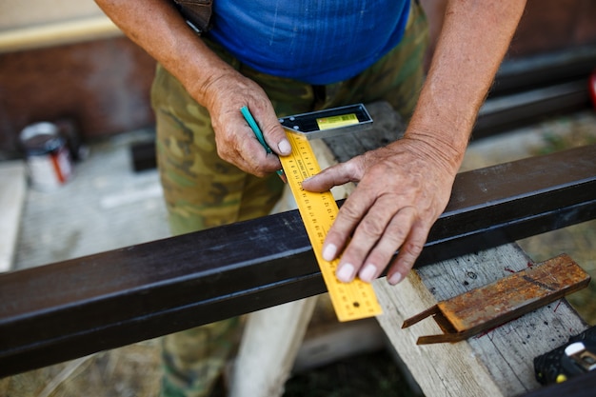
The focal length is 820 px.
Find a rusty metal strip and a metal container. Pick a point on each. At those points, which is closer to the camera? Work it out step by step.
Rusty metal strip: pixel (503, 300), depth ≈ 78.7 cm
Metal container: pixel (46, 156), depth ≈ 165.8 cm
Depths: 78.7 < 165.8
Closer: rusty metal strip
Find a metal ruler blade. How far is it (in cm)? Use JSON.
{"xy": [318, 229], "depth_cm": 77.5}
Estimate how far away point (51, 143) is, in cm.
166.9
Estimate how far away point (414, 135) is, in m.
0.82
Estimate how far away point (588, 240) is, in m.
1.66
